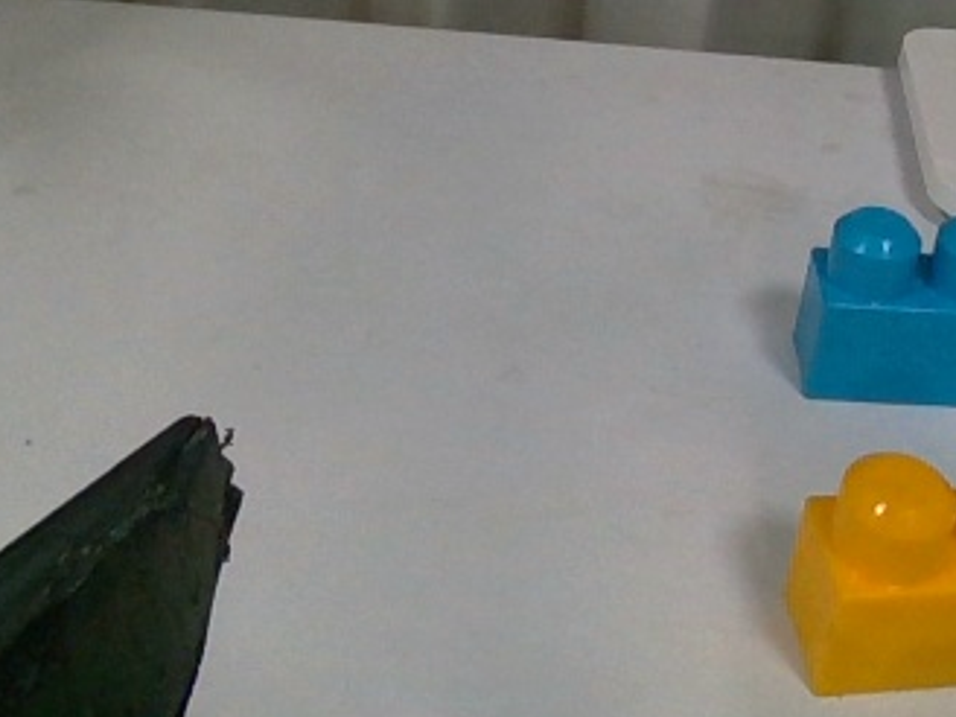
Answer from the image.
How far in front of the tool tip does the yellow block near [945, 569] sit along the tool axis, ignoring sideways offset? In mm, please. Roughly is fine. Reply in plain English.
Approximately 115 millimetres.
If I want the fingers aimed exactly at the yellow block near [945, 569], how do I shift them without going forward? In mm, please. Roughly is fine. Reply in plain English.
Move 72 millimetres right and 131 millimetres down.
